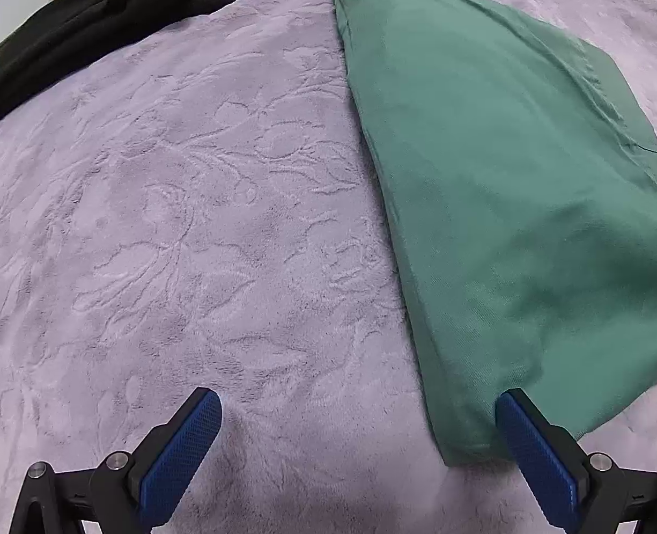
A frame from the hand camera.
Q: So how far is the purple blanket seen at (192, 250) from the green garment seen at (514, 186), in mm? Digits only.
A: 156
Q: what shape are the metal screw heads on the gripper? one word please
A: round
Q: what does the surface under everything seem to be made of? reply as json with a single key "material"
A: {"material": "plush fabric"}
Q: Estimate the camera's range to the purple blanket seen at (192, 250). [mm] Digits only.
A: 157
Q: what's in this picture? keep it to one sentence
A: a gripper with two blue-padded fingers is over a soft pale purple blanket with a raised floral pattern, with a green piece of cloth on the right and something black in the top left corner.
